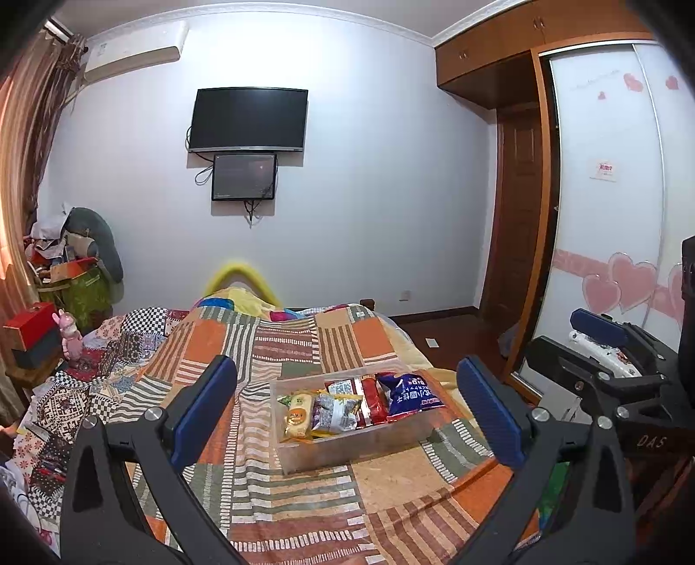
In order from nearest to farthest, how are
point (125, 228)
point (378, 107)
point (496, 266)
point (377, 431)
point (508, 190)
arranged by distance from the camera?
point (377, 431) < point (125, 228) < point (378, 107) < point (508, 190) < point (496, 266)

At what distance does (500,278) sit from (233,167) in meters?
2.202

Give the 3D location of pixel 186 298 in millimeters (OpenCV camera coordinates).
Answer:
(-1057, 110, 1530)

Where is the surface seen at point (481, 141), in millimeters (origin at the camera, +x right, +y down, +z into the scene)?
(1200, -1256, 1934)

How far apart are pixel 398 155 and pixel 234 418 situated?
6.035ft

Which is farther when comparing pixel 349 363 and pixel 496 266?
pixel 496 266

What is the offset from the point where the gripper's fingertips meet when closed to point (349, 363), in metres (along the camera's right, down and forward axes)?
(0.005, 0.194, 0.589)

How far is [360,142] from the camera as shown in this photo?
1625mm

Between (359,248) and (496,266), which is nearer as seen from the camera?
(359,248)

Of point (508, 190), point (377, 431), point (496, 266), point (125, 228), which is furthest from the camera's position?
point (496, 266)

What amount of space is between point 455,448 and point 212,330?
74.0 centimetres

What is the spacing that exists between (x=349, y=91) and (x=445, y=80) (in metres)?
0.816

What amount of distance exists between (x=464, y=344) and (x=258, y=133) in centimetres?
200.8

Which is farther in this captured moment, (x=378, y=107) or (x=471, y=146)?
(x=471, y=146)

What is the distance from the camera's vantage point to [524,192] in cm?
173.0

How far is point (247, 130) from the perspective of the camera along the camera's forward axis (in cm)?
131.6

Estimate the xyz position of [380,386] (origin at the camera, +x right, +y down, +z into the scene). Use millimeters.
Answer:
(52, 167, 400)

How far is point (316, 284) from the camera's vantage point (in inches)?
71.59

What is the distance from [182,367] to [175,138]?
1419 millimetres

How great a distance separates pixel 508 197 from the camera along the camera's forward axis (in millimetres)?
1904

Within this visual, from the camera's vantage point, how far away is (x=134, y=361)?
0.726 metres

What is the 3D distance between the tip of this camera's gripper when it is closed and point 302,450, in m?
0.266

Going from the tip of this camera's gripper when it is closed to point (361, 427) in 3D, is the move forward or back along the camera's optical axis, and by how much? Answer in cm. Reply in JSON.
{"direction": "forward", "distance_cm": 20.6}

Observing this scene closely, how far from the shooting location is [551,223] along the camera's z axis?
1032 millimetres

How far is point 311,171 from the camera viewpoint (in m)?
1.584

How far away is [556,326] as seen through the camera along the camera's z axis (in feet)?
3.385

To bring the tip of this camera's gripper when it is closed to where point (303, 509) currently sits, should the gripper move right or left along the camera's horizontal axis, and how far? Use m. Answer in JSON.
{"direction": "left", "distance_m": 0.057}
